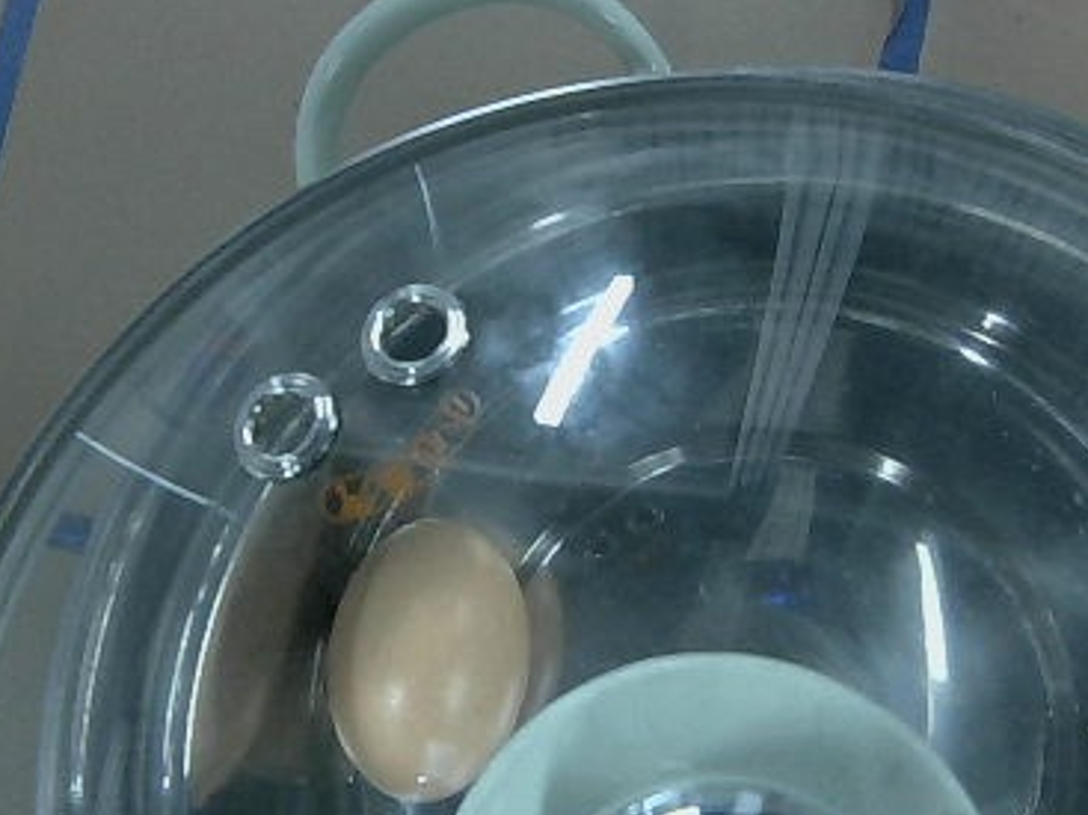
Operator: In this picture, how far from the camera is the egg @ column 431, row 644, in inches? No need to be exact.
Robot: 11 in, roughly.
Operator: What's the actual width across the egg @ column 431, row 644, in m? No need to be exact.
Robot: It measures about 0.04 m.
